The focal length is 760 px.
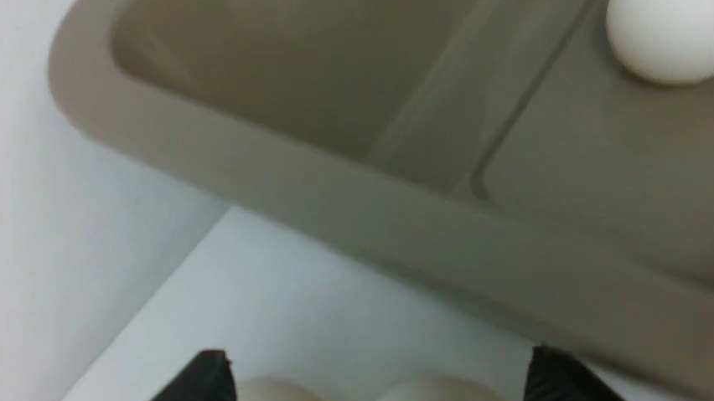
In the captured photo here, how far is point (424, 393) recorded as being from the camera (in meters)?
0.163

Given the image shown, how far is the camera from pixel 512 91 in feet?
0.857

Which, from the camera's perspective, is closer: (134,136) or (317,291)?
(134,136)

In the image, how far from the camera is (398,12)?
0.824 ft

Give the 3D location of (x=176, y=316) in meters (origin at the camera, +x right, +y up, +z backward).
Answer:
(-0.057, -0.037, -0.239)

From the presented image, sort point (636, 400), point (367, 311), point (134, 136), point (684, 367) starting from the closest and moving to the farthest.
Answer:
point (684, 367) → point (134, 136) → point (636, 400) → point (367, 311)

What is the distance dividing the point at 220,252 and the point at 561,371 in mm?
165

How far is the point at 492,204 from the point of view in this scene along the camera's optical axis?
234 millimetres

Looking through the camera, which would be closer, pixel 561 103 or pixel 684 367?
pixel 684 367

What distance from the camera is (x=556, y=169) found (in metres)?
0.236

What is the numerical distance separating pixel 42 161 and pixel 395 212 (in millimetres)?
115

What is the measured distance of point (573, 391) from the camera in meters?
0.098

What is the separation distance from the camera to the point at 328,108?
23.9cm

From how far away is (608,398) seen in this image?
9.7 centimetres

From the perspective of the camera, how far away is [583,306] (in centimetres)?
10.9

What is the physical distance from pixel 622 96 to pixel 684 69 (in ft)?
0.090

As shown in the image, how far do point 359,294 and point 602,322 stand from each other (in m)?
0.126

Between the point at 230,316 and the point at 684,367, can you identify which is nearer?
the point at 684,367

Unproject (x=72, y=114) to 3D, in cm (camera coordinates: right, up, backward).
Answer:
(-6.1, 1.8, -16.3)

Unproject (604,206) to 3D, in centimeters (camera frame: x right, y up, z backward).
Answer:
(7.3, -0.2, -22.4)

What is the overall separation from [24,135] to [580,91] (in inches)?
6.74

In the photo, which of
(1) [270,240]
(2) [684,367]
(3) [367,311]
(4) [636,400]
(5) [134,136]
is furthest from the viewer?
(1) [270,240]

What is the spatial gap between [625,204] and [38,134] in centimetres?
16.4
